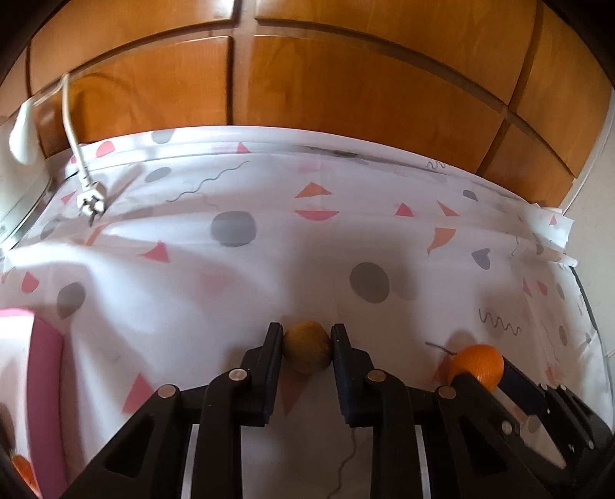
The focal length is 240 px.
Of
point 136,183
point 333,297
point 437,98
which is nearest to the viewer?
point 333,297

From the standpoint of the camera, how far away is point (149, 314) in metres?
0.11

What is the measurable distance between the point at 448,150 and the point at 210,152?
323 millimetres

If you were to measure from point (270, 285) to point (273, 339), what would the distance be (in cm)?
4.9

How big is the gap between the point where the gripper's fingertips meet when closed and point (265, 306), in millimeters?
26

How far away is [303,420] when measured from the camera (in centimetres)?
10.1

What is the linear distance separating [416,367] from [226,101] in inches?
12.49

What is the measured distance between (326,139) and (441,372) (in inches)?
10.27

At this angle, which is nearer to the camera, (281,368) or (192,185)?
(281,368)

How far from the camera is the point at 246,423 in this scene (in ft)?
0.21

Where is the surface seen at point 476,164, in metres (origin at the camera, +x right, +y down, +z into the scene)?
(0.276, -0.167, 0.281)

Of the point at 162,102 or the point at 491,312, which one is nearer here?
the point at 491,312

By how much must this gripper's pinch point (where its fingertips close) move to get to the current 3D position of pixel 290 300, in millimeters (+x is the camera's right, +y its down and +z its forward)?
(-9, -15, 11)

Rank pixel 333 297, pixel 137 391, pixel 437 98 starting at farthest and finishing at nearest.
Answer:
pixel 437 98
pixel 333 297
pixel 137 391

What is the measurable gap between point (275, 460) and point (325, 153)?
11.30 inches

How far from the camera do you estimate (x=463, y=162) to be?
28.1 centimetres

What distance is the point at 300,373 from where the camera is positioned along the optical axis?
11.7 cm

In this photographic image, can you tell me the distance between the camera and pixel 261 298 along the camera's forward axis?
13.9cm

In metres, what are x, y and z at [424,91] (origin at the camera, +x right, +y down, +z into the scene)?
(0.148, -0.219, 0.204)

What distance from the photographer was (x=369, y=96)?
21.7cm

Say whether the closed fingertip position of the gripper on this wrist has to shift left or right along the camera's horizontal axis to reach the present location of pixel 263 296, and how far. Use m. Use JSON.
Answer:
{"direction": "left", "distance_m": 0.025}

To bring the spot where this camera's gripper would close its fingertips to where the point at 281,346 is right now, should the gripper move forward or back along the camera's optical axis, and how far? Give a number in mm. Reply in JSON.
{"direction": "back", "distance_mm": 21}

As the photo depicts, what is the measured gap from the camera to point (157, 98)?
0.619ft

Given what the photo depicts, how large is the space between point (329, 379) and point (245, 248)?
0.10 m

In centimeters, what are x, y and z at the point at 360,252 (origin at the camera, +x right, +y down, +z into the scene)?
(4.0, -1.1, 16.8)

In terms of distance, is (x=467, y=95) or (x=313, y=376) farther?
(x=467, y=95)

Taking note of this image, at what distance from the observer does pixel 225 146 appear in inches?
9.13
